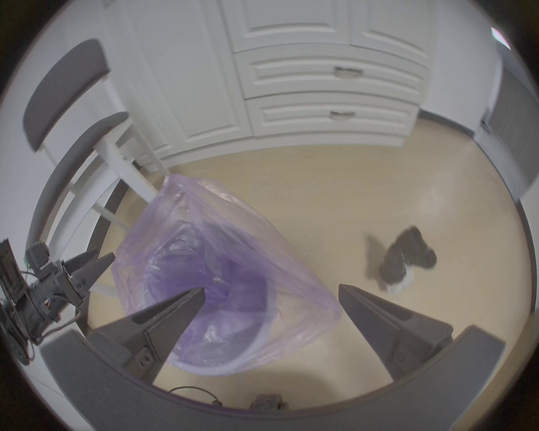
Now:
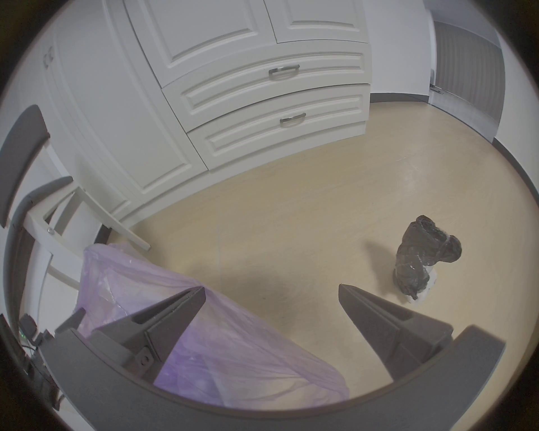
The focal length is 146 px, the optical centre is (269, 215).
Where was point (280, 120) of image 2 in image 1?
[331, 112]
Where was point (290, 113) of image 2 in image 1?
[342, 109]
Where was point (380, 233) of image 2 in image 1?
[382, 233]
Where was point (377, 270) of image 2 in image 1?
[369, 259]
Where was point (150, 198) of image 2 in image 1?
[192, 147]
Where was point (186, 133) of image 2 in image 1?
[244, 99]
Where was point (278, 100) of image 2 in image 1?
[334, 94]
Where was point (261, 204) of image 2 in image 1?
[294, 179]
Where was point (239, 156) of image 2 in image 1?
[284, 132]
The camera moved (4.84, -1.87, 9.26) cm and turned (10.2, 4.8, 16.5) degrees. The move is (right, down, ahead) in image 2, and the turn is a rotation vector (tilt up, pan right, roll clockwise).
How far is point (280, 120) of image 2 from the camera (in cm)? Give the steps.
Same point in image 1: (331, 112)
Lens distortion: too large to triangulate
Depth ≈ 49.8 cm
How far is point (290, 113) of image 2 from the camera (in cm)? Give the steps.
Same point in image 1: (342, 109)
Lens distortion: too large to triangulate
Depth ≈ 48.6 cm
